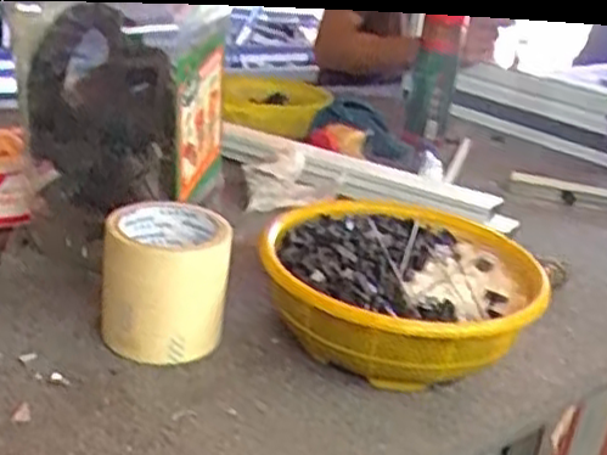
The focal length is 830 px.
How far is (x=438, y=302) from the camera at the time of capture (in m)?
0.62

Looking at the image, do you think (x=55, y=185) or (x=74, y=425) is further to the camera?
(x=55, y=185)

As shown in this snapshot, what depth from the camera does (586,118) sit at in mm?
1307

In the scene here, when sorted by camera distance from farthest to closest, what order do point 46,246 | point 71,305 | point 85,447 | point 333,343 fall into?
point 46,246 → point 71,305 → point 333,343 → point 85,447

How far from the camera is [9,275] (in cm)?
72.3

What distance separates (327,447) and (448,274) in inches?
7.63

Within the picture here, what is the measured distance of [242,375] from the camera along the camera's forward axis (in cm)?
62.1

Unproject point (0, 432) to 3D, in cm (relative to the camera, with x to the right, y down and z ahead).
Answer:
(-19.3, 13.0, 53.2)

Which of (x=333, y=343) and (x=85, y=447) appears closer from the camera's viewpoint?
(x=85, y=447)

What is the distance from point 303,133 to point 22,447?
0.70 meters

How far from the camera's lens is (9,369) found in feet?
1.93

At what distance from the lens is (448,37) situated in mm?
1255

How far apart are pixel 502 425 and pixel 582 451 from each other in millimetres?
231

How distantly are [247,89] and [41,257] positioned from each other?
620mm

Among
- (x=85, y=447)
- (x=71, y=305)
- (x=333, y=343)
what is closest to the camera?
(x=85, y=447)

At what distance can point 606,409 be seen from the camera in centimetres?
74.1

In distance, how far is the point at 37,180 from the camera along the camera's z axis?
762 mm

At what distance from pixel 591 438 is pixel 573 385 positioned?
123 millimetres

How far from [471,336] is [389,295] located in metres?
0.07

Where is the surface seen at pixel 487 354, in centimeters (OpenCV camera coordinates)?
(13.3, 9.2, 59.7)

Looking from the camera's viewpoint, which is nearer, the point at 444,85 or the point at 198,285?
the point at 198,285

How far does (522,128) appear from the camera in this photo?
1304mm

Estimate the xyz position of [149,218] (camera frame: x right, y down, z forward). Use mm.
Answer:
(-124, -7, 669)
